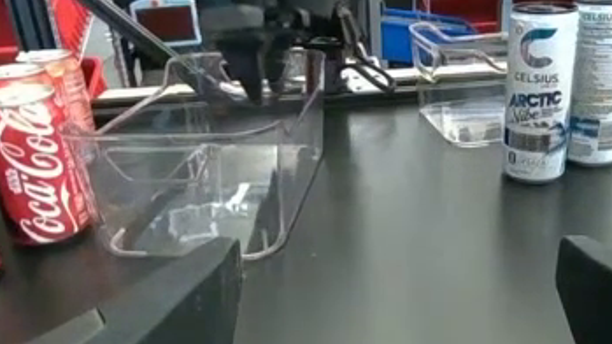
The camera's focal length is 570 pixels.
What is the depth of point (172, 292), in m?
0.079
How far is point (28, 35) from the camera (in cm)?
70.8
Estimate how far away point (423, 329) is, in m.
0.352
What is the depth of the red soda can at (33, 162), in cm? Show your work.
Real size ≈ 13.1 cm
Opposite edges: (8, 86), (60, 241)
Size in pixels = √((60 - 8)² + (241 - 86)²) = 163 px
Depth = focal length × real size / size in pixels = 570 × 13.1 / 163 = 45.8 cm
